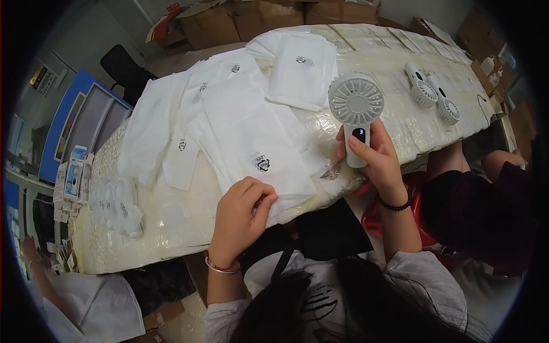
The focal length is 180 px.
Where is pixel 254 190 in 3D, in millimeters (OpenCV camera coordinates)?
(-26, 14, 242)

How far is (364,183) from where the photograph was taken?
0.260m

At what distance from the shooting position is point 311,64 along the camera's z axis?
0.922 ft

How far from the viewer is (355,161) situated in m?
0.243

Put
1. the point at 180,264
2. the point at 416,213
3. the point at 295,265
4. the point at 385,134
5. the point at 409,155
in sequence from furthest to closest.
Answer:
the point at 180,264 → the point at 416,213 → the point at 295,265 → the point at 409,155 → the point at 385,134

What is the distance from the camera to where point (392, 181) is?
192 millimetres

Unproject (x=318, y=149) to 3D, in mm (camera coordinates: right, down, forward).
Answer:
(70, -47, 266)

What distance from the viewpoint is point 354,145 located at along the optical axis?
7.74 inches

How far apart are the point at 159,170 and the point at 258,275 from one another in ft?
1.148

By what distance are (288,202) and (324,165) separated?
7.9 cm

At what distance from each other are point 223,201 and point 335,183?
169 millimetres

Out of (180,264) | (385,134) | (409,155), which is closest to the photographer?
(385,134)

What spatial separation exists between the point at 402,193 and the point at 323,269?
0.223m

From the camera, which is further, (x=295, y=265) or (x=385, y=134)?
(x=295, y=265)

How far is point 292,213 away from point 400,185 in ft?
0.569

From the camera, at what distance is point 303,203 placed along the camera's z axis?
272 mm

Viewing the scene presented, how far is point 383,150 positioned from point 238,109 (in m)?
0.241

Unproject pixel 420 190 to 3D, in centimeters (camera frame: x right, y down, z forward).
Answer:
(58.2, 4.1, 51.3)

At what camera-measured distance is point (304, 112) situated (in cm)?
28.4

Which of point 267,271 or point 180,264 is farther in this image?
point 180,264

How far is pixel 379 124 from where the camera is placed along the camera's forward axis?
19.7 cm

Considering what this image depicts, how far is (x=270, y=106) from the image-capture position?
0.943 feet
